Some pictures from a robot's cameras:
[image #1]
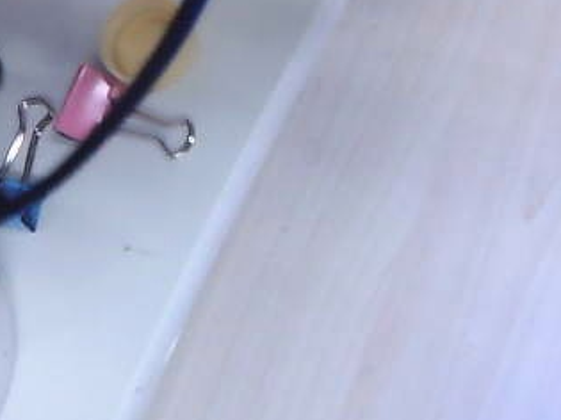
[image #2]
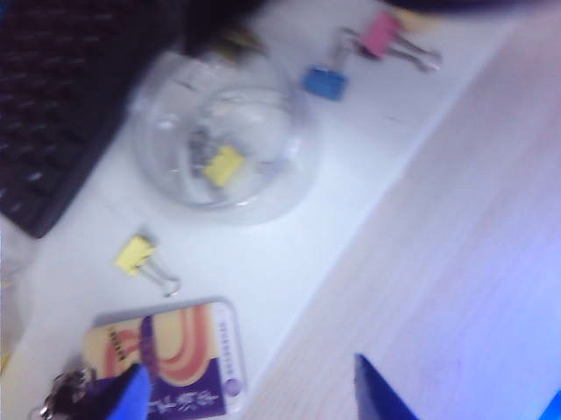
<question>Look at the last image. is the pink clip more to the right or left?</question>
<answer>right</answer>
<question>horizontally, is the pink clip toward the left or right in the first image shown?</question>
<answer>left</answer>
